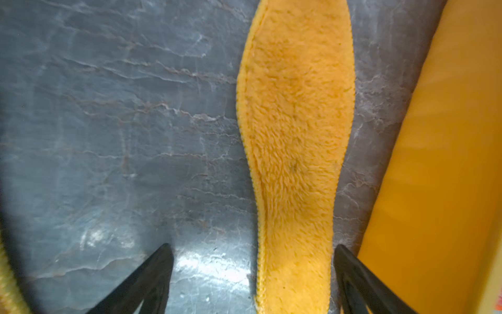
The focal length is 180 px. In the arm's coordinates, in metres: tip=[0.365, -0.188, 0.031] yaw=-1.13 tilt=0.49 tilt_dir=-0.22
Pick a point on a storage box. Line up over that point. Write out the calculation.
Storage box: at (434, 163)
Where the gripper would land: (248, 239)
Offset right in the image ≈ 0.103 m
Offset up in the image ≈ 0.044 m
Image right, in the arm's axes = (cos(yaw), sin(yaw)) = (cos(-1.13), sin(-1.13)) = (0.427, -0.904)
Image up, in the arm's axes = (-sin(yaw), cos(yaw)) = (0.904, 0.427)
Move = offset right × image right + offset up × image up = 0.103 × (0.427, -0.904) + 0.044 × (0.904, 0.427) = (0.084, -0.074) m
Target = tip + move = (0.365, -0.188) + (0.084, -0.074) = (0.449, -0.262) m
Length of the move = √(0.084² + (-0.074)²) = 0.112 m
Lined up before moving (within 0.02 m)? 0.112 ≥ 0.02, so no
